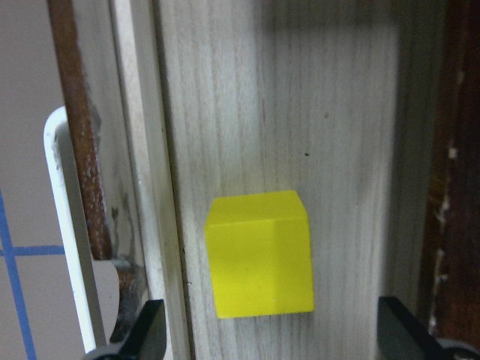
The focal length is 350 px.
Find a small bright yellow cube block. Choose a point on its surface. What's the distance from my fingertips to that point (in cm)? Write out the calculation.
Where the fingertips would meet: pixel (268, 306), depth ≈ 16.0 cm
Small bright yellow cube block: pixel (257, 234), depth ≈ 16.1 cm
Ahead = object depth - fingertip depth = 16.1 - 16.0 = 0.1 cm
Right of the fingertips ≈ -0.5 cm
Down from the fingertips ≈ -3.3 cm
Distance = √(ahead² + right² + down²) = √(0.1² + (-0.5)² + (-3.3)²) = 3.3 cm
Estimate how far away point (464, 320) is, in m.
0.129
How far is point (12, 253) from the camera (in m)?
0.347
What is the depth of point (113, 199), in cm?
14.4
